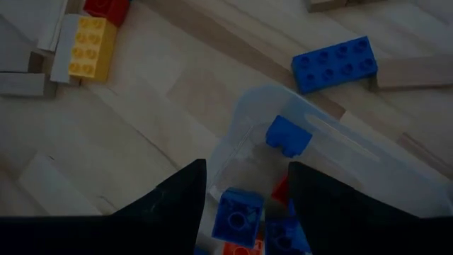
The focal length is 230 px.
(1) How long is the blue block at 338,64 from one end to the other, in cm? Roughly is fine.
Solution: 7
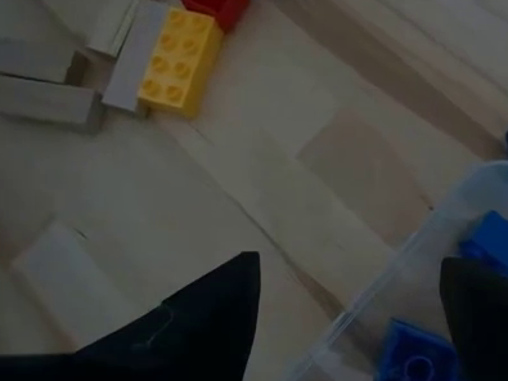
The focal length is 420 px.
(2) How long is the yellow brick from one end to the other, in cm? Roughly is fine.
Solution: 6
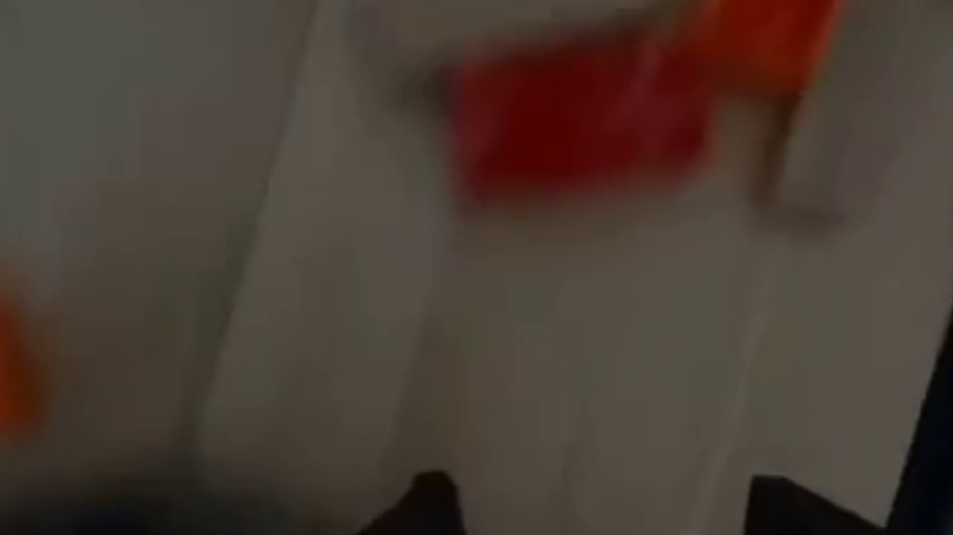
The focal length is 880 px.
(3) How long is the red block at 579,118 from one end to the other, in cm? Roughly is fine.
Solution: 6
